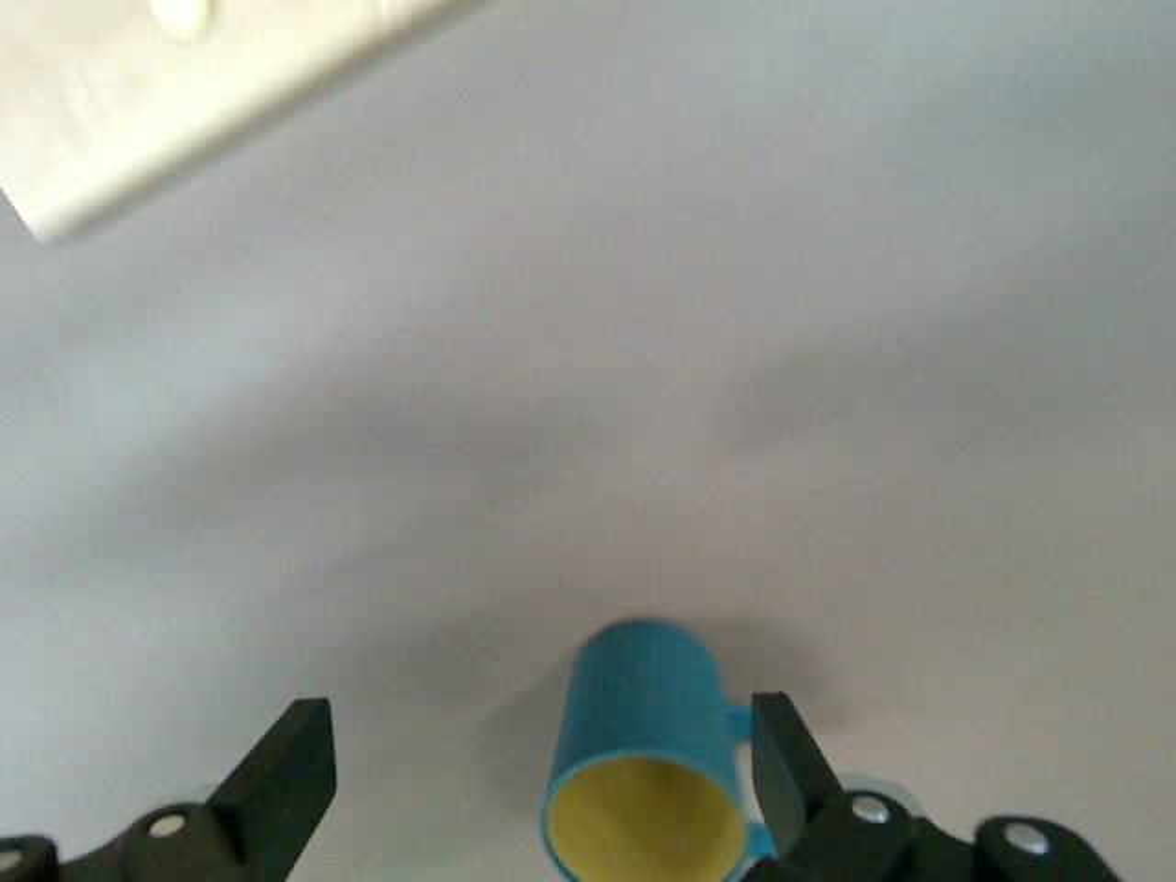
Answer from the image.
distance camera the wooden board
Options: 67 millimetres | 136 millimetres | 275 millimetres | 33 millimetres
275 millimetres

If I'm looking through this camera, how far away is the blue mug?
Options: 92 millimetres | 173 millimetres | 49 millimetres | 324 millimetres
324 millimetres

